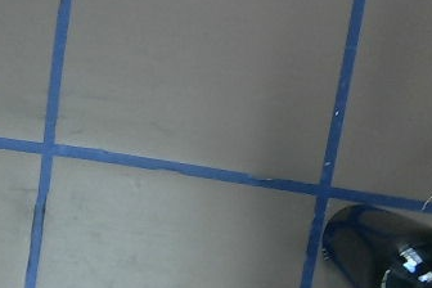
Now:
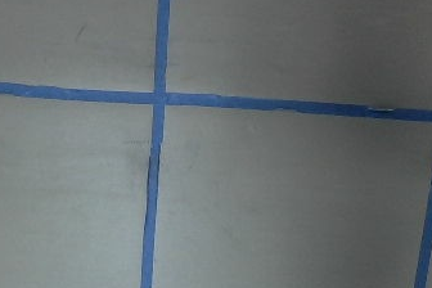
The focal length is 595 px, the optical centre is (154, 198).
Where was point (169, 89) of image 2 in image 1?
[57, 141]
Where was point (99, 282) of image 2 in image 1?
out of view
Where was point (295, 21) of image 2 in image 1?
[182, 86]
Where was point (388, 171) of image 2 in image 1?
[266, 238]
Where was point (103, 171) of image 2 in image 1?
out of view
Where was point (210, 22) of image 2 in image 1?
[101, 80]
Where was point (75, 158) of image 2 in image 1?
out of view
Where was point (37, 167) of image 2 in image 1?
out of view
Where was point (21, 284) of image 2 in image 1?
out of view
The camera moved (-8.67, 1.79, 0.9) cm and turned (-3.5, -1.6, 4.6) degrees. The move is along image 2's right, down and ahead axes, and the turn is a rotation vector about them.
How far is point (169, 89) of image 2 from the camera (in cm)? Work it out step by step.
Match in image 1: (57, 141)
Lens distortion: small
Corrected for the turn = (57, 141) rotated by (3.5, 1.6, -4.6) degrees = (68, 112)
Shift in x = 68 - 169 = -101 px
Pixels from centre = 68 - 154 = -86 px
Depth = (focal length * move right - pixels from centre * move ahead) / shift = (595 * (-8.67) - (-86) * 0.9) / (-101) = (-5158.65 - (-77.4)) / (-101) = -5081.25 / (-101) = 50.3 cm
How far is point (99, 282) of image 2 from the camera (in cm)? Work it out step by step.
Match in image 1: out of view, so can't triangulate
Depth by eye ~ 54.7 cm
